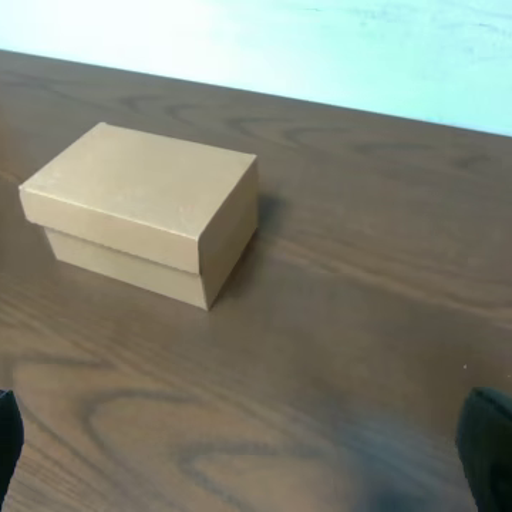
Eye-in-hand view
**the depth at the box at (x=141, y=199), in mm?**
423 mm

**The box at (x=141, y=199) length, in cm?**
22.3 cm

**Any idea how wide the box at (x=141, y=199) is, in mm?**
159 mm

